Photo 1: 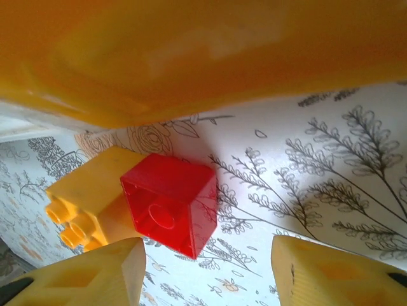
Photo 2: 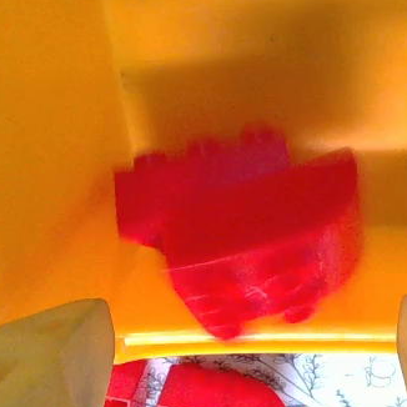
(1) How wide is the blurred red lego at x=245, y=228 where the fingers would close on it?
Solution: Close to 4.5 cm.
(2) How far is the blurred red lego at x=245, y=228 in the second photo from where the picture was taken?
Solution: That's 10.8 cm.
